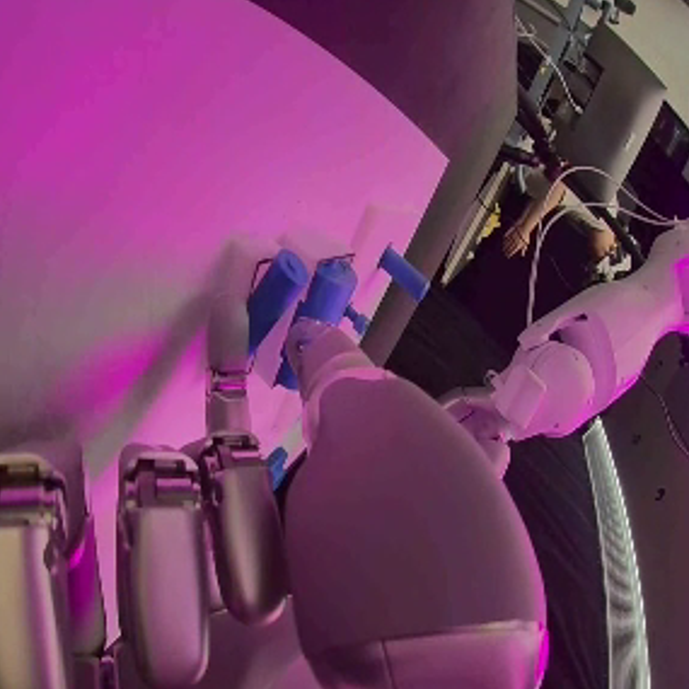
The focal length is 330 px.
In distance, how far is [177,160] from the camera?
0.258 ft

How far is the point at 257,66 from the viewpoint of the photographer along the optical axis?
0.086 m

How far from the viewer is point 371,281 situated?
0.932ft

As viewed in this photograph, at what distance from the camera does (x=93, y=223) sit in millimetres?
64

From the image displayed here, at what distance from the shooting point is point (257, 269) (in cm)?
11.7

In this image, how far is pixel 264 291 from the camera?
4.67 inches

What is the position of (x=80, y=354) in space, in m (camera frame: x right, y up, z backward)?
(-0.077, 0.001, -0.075)

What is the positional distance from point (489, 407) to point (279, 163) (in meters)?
0.349

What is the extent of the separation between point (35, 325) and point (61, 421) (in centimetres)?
3.3

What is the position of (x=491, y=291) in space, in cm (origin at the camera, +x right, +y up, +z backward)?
(129.3, 39.6, -276.4)

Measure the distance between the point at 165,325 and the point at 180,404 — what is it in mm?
43

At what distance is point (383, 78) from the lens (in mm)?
148

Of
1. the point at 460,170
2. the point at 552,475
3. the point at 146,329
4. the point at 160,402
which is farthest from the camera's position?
the point at 552,475

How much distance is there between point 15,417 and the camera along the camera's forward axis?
2.34 inches

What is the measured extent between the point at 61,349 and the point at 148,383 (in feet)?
0.141

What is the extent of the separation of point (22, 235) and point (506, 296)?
3.083 m

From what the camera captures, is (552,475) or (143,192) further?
(552,475)

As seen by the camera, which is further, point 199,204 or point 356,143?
point 356,143

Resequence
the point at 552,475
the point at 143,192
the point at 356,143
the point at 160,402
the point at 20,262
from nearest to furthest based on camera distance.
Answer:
1. the point at 20,262
2. the point at 143,192
3. the point at 160,402
4. the point at 356,143
5. the point at 552,475

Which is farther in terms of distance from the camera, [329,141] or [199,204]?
[329,141]

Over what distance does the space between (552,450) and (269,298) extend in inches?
110.27

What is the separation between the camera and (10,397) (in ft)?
0.186

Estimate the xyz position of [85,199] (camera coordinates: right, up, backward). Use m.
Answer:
(-0.059, 0.031, -0.059)
